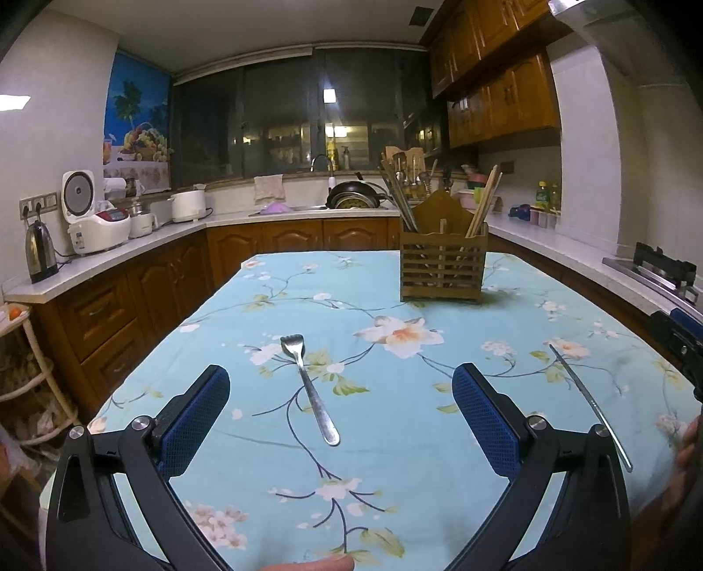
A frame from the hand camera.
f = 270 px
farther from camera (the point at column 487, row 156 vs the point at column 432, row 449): point at column 487, row 156
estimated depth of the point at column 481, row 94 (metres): 1.15
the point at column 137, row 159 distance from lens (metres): 1.45
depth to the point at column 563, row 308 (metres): 0.37
